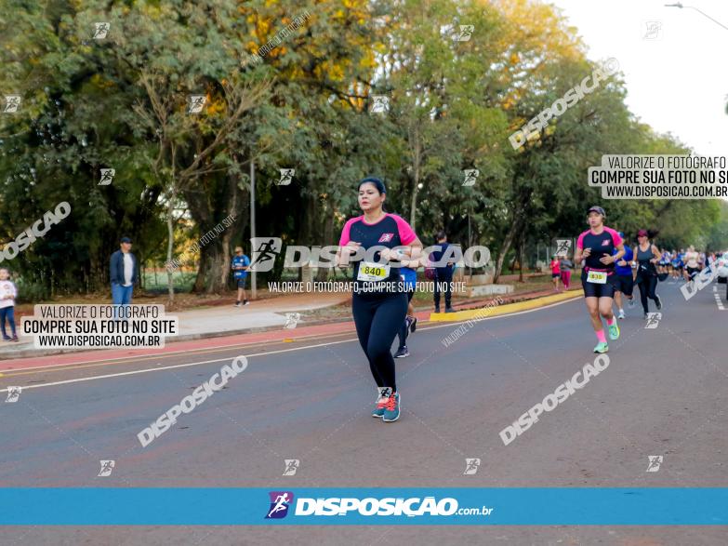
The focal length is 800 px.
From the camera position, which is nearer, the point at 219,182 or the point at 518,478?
the point at 518,478

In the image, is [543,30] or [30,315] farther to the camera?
[543,30]

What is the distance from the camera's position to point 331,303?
2277 centimetres

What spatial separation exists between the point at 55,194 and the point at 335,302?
1020 centimetres

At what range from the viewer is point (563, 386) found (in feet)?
26.9

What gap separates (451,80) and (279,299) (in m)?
8.65

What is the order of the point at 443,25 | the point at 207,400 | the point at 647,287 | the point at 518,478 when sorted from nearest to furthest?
1. the point at 518,478
2. the point at 207,400
3. the point at 647,287
4. the point at 443,25

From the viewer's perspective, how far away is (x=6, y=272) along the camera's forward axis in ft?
45.3

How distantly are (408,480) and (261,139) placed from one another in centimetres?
1742

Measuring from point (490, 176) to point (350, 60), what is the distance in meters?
8.95

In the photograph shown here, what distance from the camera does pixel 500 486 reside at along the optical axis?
477cm

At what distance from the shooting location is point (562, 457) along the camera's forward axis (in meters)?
5.42

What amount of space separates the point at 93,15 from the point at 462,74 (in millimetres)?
10861

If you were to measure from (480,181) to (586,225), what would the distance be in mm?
13552

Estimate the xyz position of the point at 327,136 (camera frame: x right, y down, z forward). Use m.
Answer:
(-1.13, -4.27, 24.90)

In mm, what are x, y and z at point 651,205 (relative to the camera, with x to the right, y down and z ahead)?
(18091, -4274, 49773)

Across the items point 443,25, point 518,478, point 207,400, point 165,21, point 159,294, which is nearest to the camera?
point 518,478

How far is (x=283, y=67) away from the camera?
24220mm

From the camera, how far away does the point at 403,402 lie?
7.61 metres

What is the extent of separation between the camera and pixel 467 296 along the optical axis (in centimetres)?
2666

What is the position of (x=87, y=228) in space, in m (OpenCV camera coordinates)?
(-9.57, -1.55, 27.77)

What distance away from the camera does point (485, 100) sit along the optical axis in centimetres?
3073

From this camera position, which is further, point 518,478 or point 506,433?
point 506,433
